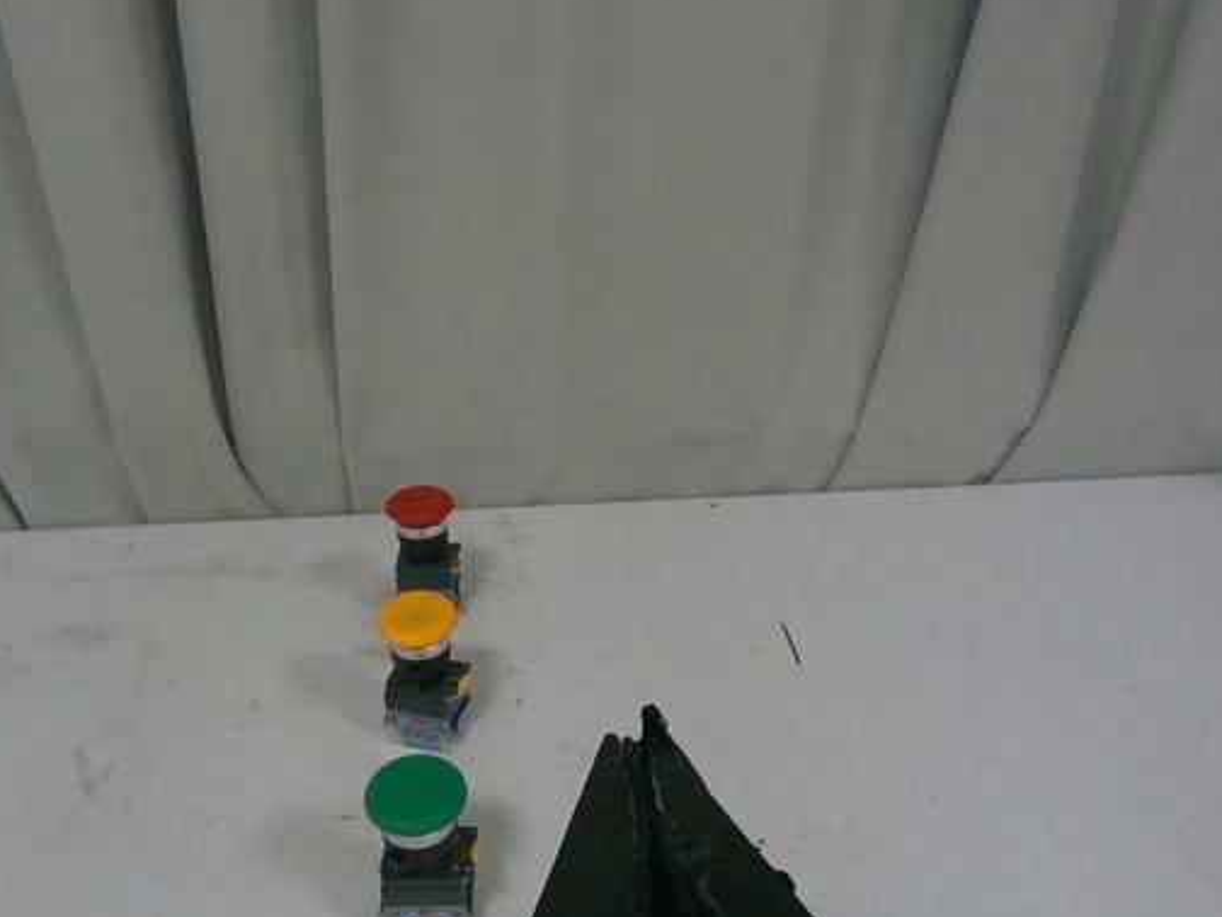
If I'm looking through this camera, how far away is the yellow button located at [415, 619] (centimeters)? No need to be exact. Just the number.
45
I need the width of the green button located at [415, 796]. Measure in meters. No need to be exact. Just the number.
0.04
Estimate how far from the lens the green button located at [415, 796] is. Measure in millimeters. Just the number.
352
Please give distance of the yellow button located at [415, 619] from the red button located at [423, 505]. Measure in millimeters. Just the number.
104
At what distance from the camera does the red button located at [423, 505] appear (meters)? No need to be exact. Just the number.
0.54
